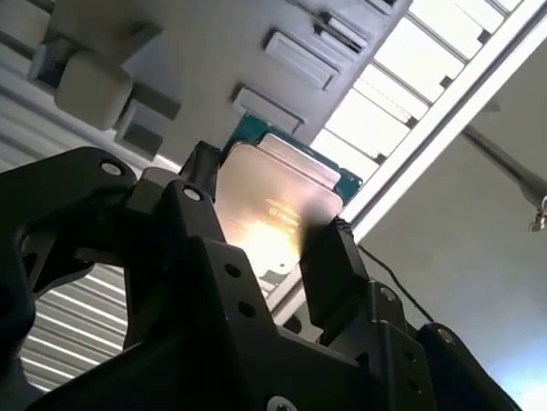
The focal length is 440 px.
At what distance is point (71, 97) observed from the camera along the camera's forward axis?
204 millimetres

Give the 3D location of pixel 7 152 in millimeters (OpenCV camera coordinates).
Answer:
(-229, -46, 367)

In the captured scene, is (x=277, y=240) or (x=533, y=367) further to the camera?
(x=533, y=367)

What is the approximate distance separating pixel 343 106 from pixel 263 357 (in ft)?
1.039

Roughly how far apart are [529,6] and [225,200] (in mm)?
312

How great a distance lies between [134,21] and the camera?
0.317 m

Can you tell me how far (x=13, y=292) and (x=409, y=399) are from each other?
0.224ft

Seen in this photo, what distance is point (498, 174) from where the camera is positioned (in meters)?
1.343

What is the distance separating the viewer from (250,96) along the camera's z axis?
13.26 inches

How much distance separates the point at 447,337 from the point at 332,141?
0.279 m

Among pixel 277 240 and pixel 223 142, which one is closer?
pixel 277 240

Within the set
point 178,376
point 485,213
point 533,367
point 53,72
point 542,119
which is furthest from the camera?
point 533,367

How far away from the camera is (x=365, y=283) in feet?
0.417

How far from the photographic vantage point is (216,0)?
0.312 metres

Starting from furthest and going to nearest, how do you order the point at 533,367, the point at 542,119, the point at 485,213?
the point at 533,367
the point at 485,213
the point at 542,119

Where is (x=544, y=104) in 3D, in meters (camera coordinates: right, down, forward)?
(0.757, -0.281, 1.256)

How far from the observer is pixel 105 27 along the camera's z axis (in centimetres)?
31.8

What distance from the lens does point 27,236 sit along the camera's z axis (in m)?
0.076

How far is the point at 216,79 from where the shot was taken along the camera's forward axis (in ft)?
1.114

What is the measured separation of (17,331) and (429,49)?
0.352m

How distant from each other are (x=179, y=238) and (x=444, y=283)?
1606 millimetres

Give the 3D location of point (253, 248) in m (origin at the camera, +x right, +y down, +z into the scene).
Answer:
(-0.007, 0.015, 0.151)
